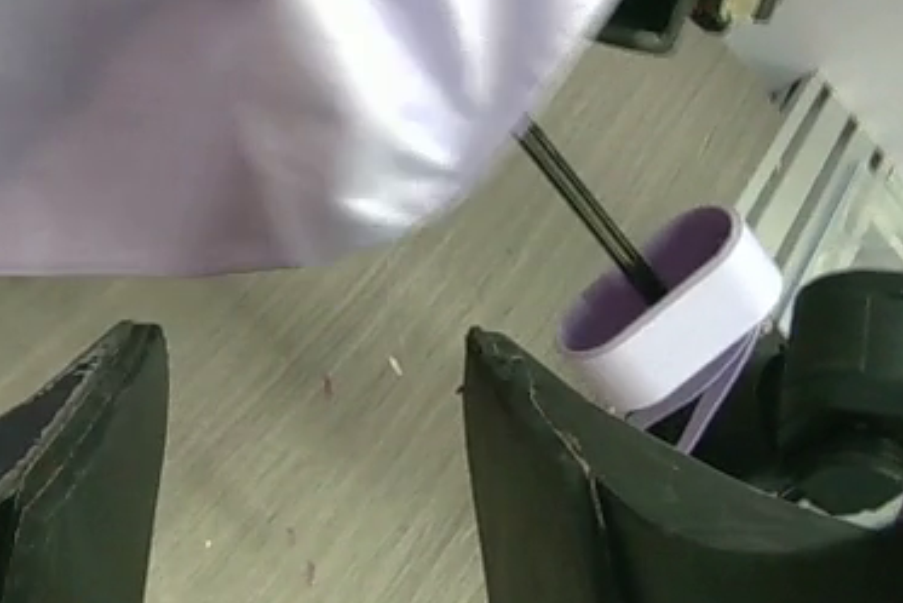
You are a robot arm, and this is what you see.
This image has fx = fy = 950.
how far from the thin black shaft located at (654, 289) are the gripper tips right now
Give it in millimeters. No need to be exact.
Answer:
approximately 113 mm
